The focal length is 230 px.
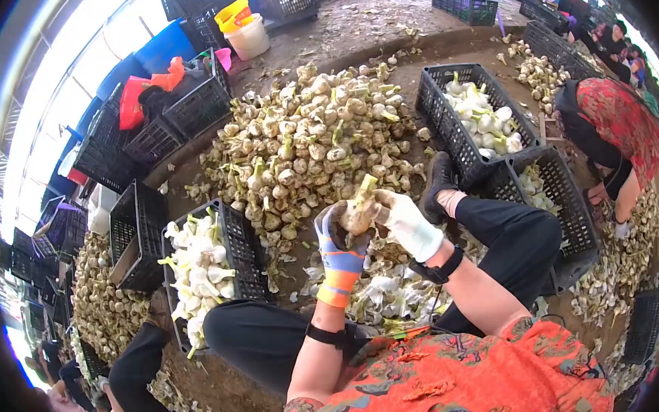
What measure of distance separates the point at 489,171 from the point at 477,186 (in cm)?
10.0

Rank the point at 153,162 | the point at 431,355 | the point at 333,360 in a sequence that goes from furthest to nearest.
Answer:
the point at 153,162 > the point at 333,360 > the point at 431,355

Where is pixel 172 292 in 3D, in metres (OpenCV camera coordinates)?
(-0.503, 0.271, 0.578)

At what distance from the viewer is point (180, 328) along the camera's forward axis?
0.537 m

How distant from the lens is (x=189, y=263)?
550mm

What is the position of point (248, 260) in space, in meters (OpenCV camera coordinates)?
(-0.249, 0.167, 0.674)

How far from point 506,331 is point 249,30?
4.906 feet

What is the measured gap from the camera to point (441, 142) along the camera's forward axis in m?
0.787

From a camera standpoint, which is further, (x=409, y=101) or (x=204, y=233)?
(x=409, y=101)

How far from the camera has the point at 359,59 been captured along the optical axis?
3.222 feet

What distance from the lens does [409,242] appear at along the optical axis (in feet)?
1.084

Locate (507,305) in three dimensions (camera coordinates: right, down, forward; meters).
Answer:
(0.278, 0.157, 0.262)

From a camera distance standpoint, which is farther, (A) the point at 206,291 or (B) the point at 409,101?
(B) the point at 409,101

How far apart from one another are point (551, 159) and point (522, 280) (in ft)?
1.836

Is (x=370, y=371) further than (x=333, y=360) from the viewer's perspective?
No

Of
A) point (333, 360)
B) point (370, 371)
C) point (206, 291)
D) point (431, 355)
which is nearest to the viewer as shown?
point (431, 355)

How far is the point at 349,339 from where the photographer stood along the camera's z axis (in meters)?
0.383

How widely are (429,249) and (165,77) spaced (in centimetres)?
113.8

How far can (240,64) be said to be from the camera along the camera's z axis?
1.122m

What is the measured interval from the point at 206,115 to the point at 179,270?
660 mm

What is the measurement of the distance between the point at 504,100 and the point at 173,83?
134.6cm

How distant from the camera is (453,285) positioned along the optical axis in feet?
1.031

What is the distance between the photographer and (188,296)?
48.8 cm
